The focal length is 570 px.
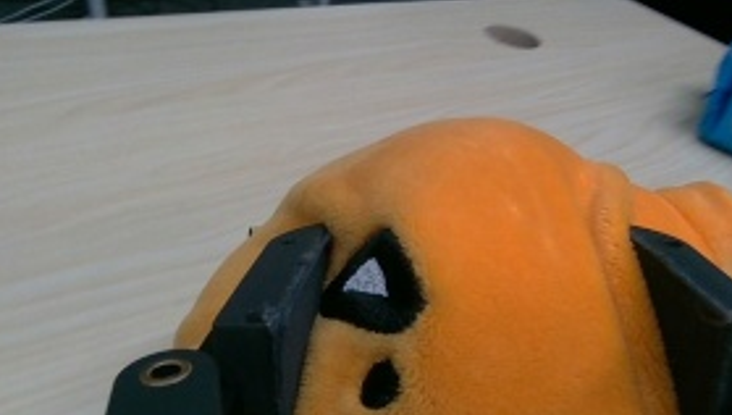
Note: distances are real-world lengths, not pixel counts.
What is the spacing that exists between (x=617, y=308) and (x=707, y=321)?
0.043 feet

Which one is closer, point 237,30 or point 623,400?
point 623,400

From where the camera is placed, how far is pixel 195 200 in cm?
26.6

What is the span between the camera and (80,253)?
233 mm

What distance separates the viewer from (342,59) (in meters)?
0.400

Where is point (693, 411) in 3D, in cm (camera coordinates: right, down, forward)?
(4.4, 2.7, 7.1)

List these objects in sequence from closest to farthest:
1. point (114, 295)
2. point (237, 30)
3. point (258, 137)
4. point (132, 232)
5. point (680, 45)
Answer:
point (114, 295), point (132, 232), point (258, 137), point (237, 30), point (680, 45)

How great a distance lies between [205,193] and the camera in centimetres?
27.1

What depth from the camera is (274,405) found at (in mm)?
72

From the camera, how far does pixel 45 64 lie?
1.120ft

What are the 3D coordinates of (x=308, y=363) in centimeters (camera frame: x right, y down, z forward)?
(-0.8, 2.2, 8.1)

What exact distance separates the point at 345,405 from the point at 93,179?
0.229 meters

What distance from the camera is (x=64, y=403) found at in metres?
0.184

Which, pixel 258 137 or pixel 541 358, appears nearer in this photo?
pixel 541 358

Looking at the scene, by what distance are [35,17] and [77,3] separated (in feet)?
0.457

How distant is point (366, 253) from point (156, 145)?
23.3cm

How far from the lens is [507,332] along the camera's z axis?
0.075m

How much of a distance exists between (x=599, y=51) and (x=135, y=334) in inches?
17.28

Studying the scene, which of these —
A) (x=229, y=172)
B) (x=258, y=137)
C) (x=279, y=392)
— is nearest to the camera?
(x=279, y=392)

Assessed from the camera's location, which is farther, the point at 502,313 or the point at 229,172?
the point at 229,172

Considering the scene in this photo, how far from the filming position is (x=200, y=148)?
297mm

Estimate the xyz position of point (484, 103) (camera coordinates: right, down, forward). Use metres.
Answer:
(0.079, -0.069, 0.376)

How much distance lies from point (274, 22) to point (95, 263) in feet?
0.844
